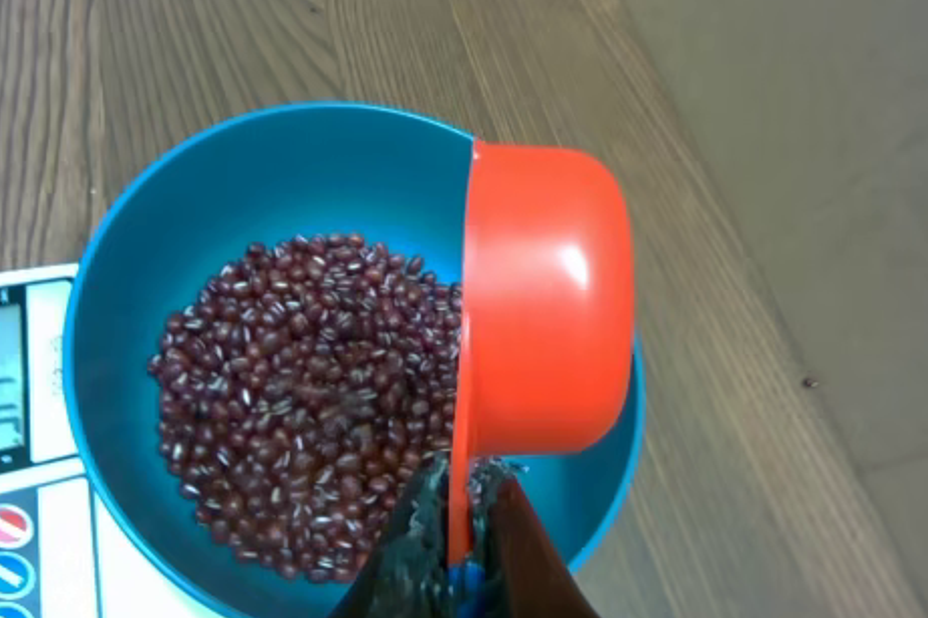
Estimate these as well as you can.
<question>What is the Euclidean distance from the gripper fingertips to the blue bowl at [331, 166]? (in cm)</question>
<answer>17.3cm away.</answer>
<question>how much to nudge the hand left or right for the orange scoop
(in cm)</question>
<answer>Approximately 1.1cm right.</answer>
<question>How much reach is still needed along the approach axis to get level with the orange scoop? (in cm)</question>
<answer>That'd be 1.7cm.</answer>
